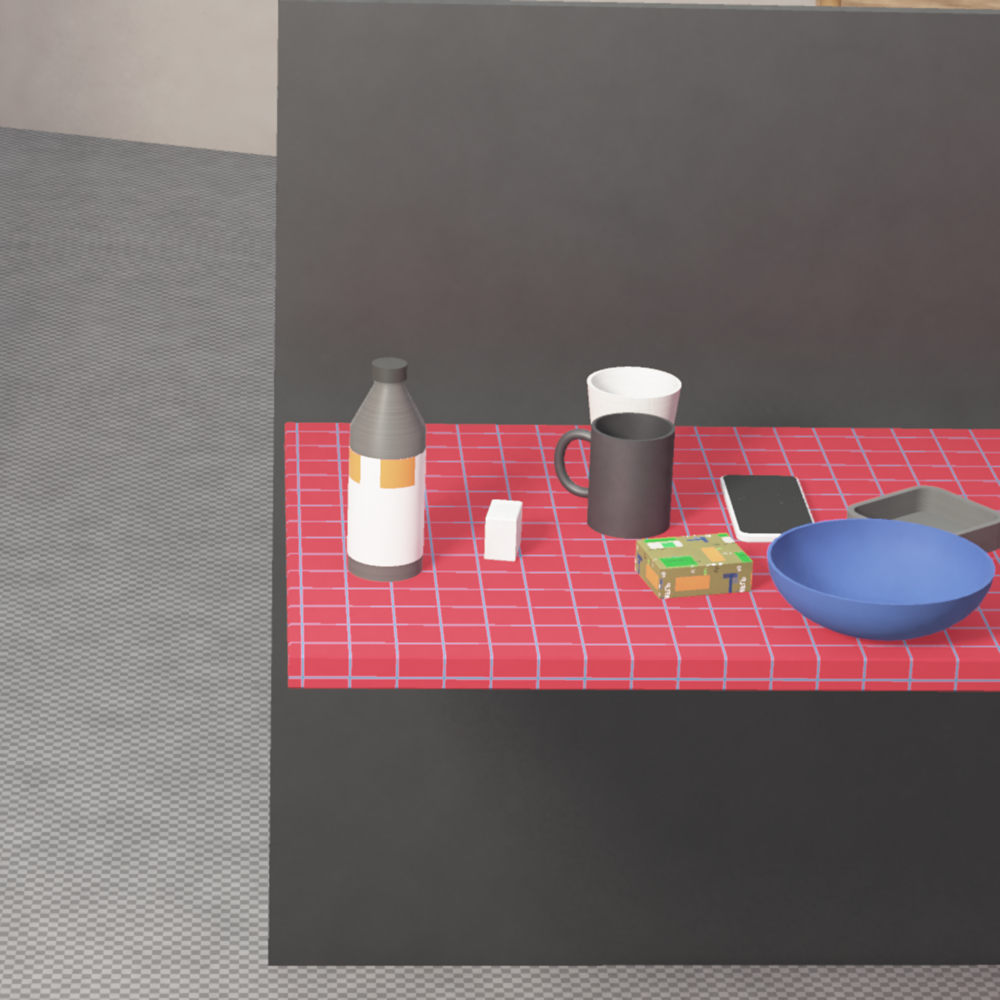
Is the phone at column 764, row 505 less than 6 m away from where the picture was taken? Return a boolean.
true
What depth would a depth sensor at the camera report for the box at column 693, row 566 (metres)?
2.94 m
Is the distance from the camera to point column 85, row 21 smaller than the distance from the camera to point column 967, row 535? Return a boolean.
false
